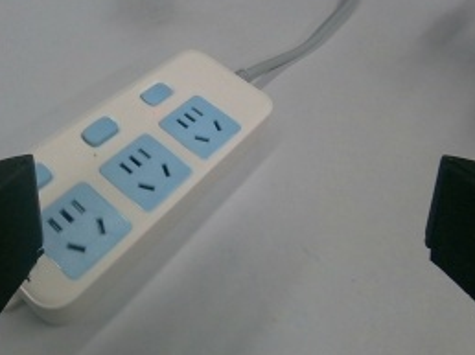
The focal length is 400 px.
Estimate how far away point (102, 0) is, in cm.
32.7
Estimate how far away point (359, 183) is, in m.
0.251
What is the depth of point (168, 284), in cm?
19.5
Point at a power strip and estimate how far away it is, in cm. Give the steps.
Position in the image: (127, 164)
Edge pixels: (72, 126), (169, 222)
Size in pixels = √((169 − 72)² + (222 − 126)²) = 136 px
True size ≈ 7.1 cm
Depth = focal length × true size / size in pixels = 400 × 7.1 / 136 = 20.9 cm
